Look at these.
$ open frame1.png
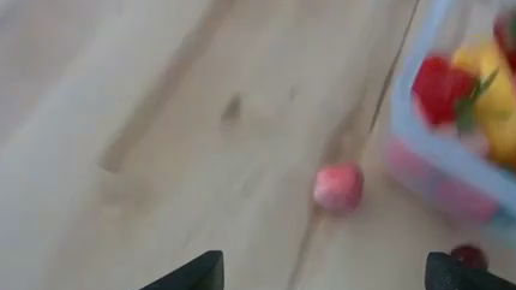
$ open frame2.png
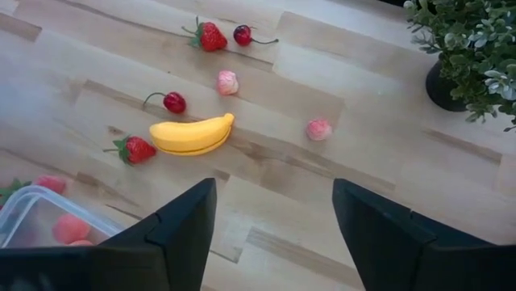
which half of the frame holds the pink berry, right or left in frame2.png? Left
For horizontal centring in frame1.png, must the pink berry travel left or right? Left
